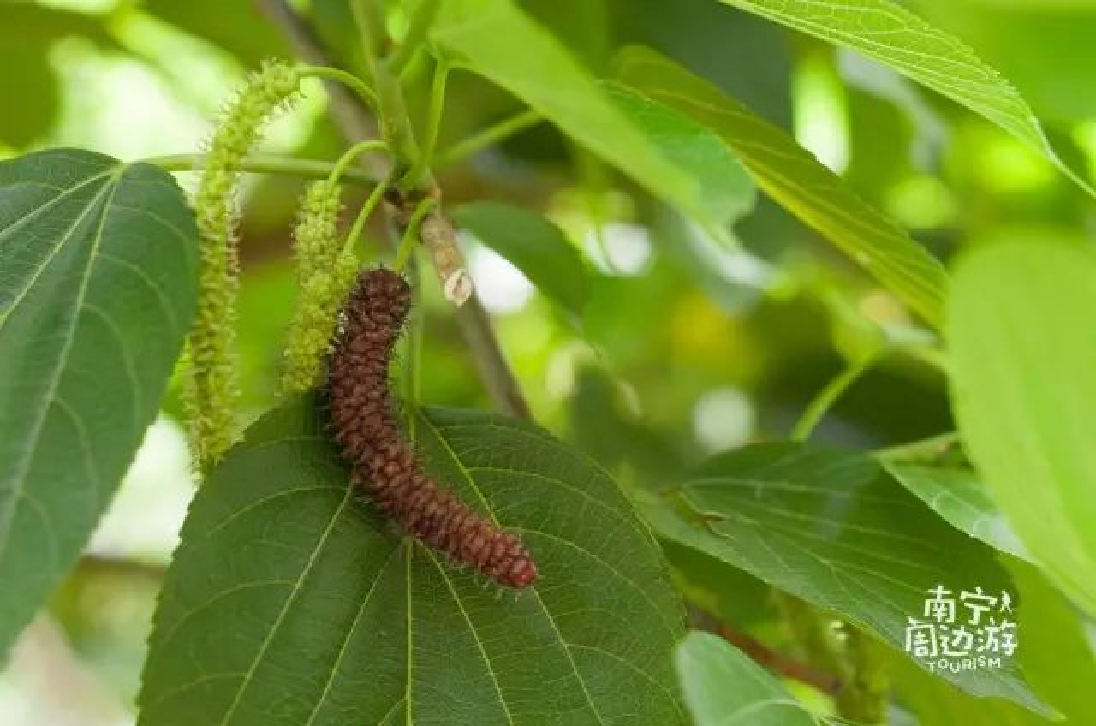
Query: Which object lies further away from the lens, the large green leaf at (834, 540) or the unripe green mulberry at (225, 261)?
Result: the large green leaf
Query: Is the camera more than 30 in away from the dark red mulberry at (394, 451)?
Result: no
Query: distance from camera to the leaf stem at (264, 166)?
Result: approx. 52.9 cm
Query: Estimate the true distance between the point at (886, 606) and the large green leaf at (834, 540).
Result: approx. 4.1 cm
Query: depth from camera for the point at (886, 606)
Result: approx. 54.6 cm
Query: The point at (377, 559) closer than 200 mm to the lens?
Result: no
